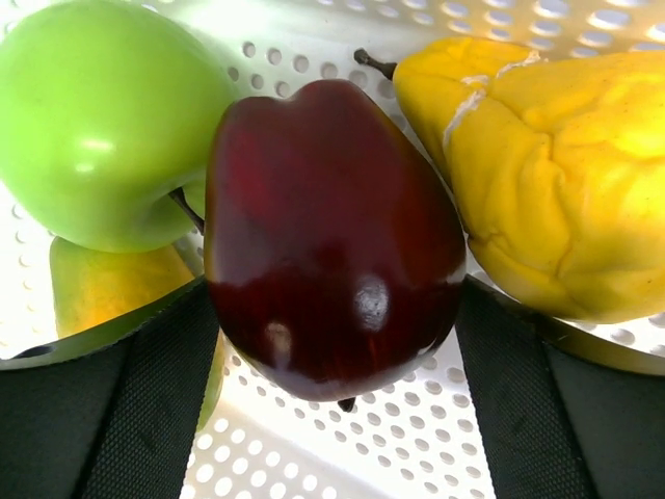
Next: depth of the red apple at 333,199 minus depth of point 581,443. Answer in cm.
By about 3.1 centimetres.
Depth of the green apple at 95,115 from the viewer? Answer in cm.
10.9 centimetres, roughly.
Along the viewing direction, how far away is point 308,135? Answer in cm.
Point 308,135 sits about 10.1 centimetres away.
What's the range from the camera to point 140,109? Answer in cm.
It's 11.2 centimetres away.
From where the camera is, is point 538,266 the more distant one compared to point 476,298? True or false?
False.
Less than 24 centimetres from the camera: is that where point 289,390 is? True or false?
True.
